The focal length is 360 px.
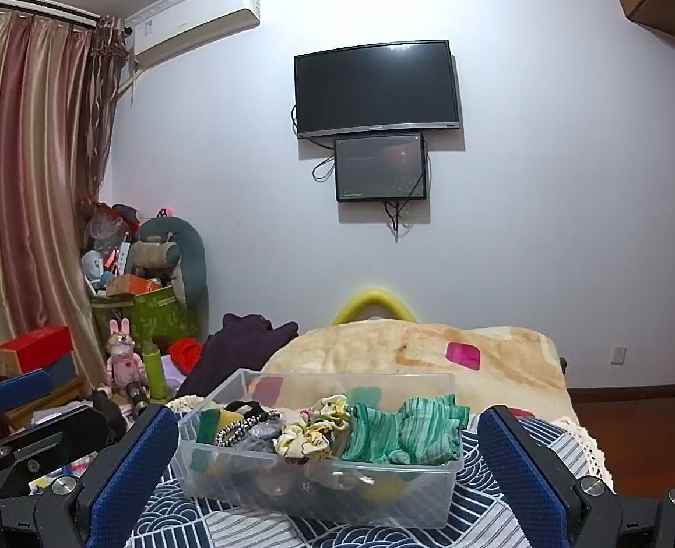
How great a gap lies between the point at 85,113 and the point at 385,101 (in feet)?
5.608

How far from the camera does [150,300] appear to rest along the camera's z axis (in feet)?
4.994

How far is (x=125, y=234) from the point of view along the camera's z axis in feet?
5.778

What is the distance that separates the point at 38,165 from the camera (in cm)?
132.1

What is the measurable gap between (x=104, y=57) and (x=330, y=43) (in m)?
1.441

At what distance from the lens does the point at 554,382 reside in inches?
27.16

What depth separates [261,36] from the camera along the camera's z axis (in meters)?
1.570

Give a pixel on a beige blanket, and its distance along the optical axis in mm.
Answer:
[423, 354], 784 mm

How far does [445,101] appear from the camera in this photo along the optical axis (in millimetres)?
1366

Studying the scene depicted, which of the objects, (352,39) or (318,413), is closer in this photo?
(318,413)

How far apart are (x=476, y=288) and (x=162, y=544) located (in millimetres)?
1530

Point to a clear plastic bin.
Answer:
(429,506)

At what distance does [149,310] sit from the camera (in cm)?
150.9

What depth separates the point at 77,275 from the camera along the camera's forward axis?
1.516 metres

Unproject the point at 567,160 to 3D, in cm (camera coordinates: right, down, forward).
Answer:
(101.9, -53.0, 131.4)

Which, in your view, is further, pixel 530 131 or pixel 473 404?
pixel 530 131

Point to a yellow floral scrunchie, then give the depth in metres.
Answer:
(313,431), 0.243 metres

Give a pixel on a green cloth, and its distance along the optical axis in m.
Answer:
(403, 432), 0.255 m

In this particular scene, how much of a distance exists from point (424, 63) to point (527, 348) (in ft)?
4.073

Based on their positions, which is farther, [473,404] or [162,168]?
[162,168]

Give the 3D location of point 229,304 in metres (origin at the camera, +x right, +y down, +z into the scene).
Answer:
(-0.574, 0.159, 1.865)
